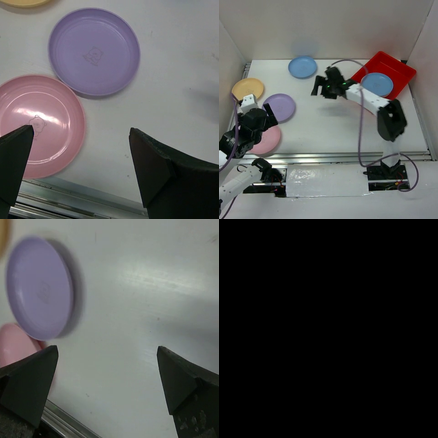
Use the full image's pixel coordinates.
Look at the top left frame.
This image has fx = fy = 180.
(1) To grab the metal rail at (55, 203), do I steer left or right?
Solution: left
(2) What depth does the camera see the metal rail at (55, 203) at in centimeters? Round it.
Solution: 35
